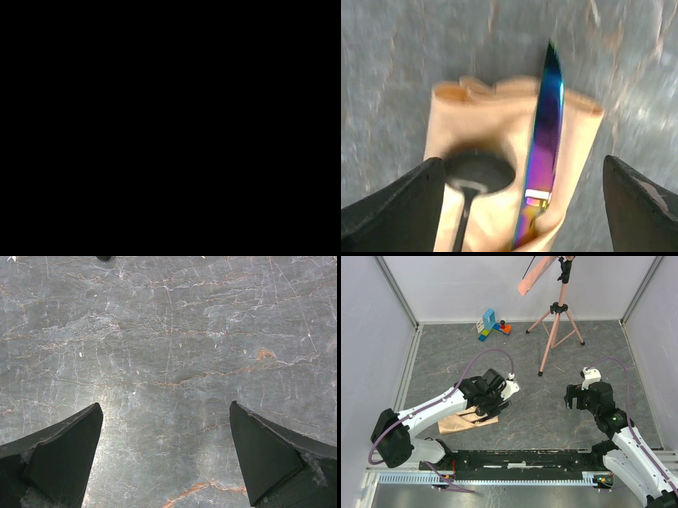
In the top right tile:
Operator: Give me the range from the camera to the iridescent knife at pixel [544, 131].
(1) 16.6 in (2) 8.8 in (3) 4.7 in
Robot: 2
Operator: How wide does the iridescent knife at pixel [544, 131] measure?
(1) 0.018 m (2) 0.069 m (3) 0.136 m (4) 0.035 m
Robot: 1
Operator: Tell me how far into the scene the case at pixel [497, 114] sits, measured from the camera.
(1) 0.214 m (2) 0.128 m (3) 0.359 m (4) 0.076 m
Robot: 1
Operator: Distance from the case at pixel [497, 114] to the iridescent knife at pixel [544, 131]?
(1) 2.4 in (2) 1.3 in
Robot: 2
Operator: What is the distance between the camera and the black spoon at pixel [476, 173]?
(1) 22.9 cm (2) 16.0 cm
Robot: 1
